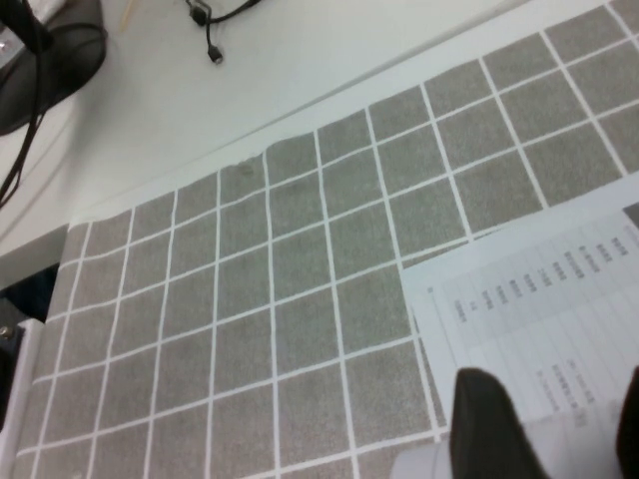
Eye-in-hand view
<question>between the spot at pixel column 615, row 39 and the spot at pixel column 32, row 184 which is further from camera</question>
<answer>The spot at pixel column 32, row 184.</answer>
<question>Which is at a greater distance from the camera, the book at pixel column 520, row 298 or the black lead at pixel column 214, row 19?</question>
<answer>The black lead.</answer>
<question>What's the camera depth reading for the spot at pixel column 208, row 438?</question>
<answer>31.5 cm.</answer>
